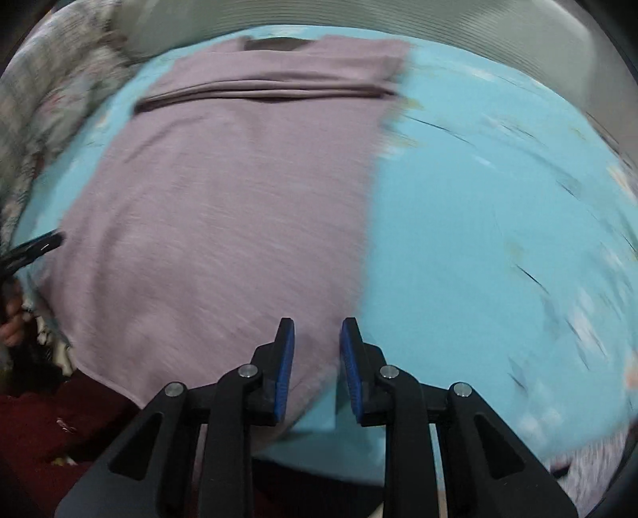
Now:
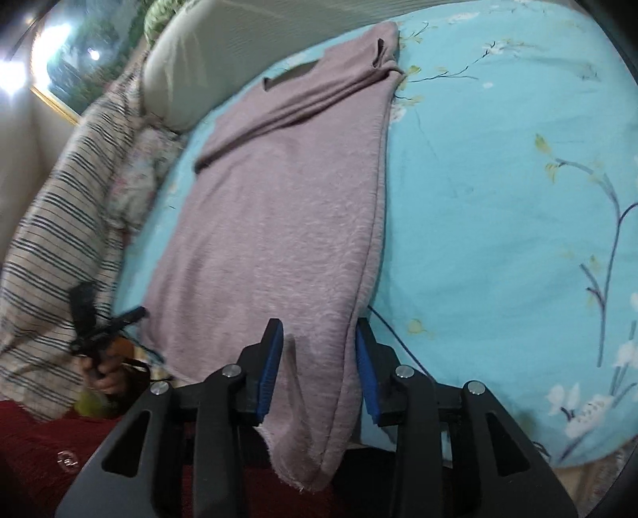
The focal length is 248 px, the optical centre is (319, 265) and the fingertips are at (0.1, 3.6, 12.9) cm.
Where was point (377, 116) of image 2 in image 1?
[366, 138]
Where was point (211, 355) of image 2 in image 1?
[124, 355]
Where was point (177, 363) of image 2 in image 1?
[85, 357]
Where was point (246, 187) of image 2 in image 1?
[189, 155]
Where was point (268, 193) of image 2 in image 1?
[217, 175]
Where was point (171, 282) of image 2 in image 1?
[80, 247]
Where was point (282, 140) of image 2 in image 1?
[245, 116]
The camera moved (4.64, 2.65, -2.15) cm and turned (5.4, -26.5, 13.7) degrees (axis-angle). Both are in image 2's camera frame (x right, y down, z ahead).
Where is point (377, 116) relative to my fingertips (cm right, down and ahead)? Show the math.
In image 1: (366, 138)
Lens distortion: too large to triangulate
Depth by eye: about 17.9 cm
Right of the camera: about 4.9 cm
Down from the camera: about -12.6 cm
From the fingertips = (right, down, depth) - fingertips = (4.9, -12.6, 17.9) - (0.1, 3.6, 12.9) = (4.8, -16.2, 5.0) cm
Would the fingertips close on that exact spot? no
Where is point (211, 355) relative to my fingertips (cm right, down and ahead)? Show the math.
In image 1: (124, 355)
Lens distortion: too large to triangulate
Depth by eye: about 18.8 cm
Right of the camera: about -9.3 cm
Down from the camera: about 7.8 cm
From the fingertips = (right, down, depth) - fingertips = (-9.3, 7.8, 18.8) - (0.1, 3.6, 12.9) = (-9.4, 4.2, 5.9) cm
Would the fingertips close on that exact spot? no
